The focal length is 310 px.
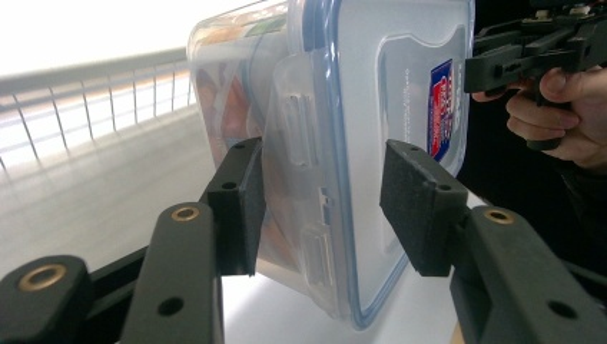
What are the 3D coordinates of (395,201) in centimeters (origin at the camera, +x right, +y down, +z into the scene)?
(3.1, 1.0, 10.4)

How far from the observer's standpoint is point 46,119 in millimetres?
336

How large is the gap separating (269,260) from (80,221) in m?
0.209

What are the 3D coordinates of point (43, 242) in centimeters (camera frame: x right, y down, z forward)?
(-21.0, 5.7, 24.9)

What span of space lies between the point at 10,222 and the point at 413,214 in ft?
1.039

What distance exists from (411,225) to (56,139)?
37.4 centimetres

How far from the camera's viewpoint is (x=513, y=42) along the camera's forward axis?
0.800 ft

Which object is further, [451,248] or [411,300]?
[411,300]

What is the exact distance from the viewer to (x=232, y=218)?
81 mm

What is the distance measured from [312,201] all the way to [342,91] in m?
0.043

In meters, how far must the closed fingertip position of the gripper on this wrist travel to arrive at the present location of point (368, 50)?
0.052

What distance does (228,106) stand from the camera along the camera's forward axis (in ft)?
0.458

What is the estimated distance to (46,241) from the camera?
25.0 centimetres

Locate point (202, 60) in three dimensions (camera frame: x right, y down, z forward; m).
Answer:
(-0.046, -0.051, 0.141)

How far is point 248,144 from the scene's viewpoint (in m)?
0.110

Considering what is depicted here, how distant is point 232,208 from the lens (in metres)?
0.081

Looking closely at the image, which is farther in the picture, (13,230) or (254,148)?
(13,230)

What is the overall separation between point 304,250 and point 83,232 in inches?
8.98

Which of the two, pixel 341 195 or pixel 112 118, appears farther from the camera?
pixel 112 118

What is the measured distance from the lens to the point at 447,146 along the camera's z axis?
0.754 ft

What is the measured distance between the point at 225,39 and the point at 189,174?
0.244 m

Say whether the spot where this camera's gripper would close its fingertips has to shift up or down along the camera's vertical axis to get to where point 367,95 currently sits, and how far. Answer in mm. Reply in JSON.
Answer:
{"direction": "up", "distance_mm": 33}

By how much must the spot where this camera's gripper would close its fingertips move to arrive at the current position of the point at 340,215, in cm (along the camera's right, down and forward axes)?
(0.3, 1.4, 0.0)

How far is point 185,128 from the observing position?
15.49 inches

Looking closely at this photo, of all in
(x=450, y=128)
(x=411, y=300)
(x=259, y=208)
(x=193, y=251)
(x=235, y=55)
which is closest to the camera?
(x=193, y=251)

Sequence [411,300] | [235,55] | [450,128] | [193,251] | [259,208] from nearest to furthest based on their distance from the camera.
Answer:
[193,251] → [259,208] → [235,55] → [450,128] → [411,300]

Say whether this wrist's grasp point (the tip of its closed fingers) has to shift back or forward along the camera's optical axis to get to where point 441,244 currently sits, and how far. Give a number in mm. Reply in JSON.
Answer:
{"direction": "back", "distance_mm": 29}
